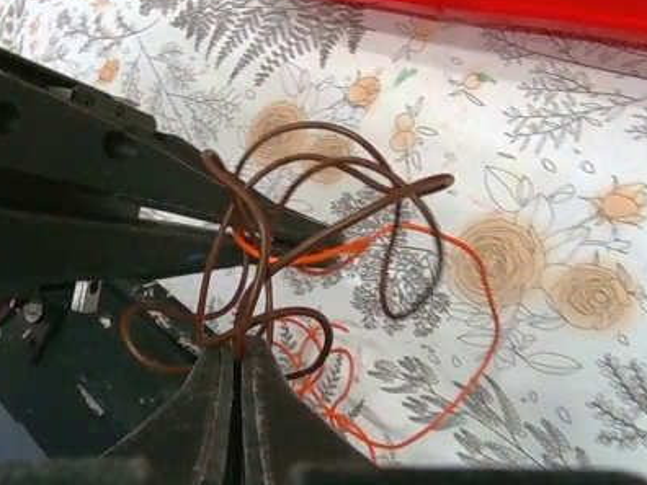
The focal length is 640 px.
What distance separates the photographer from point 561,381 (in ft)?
0.873

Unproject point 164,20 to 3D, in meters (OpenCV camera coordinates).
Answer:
(-0.112, -0.156, 0.446)

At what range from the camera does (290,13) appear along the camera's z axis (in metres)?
0.386

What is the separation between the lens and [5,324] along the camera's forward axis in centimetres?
46.5

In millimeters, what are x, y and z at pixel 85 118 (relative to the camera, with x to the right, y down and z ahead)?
(-61, -32, 160)

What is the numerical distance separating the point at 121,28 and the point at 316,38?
18.1 centimetres

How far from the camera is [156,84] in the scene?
1.426 ft

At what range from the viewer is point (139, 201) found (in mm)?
176

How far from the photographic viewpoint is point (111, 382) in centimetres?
39.7

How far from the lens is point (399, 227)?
12.49 inches

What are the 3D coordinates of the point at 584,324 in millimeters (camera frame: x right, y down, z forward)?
(103, 33, 267)

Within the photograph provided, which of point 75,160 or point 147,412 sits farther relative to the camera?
point 147,412

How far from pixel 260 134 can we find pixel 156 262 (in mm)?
209

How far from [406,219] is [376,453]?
111 mm

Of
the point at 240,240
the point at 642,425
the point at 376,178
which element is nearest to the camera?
the point at 240,240

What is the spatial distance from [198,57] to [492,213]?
226 mm

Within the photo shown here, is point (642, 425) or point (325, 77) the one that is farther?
point (325, 77)

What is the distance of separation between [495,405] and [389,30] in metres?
0.197

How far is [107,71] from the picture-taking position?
1.532ft

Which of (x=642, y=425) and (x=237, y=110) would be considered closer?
(x=642, y=425)

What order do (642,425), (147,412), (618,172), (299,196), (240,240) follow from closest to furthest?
(240,240)
(642,425)
(618,172)
(299,196)
(147,412)

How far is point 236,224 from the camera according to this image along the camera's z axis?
0.190 metres

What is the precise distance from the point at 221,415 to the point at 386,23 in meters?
0.296
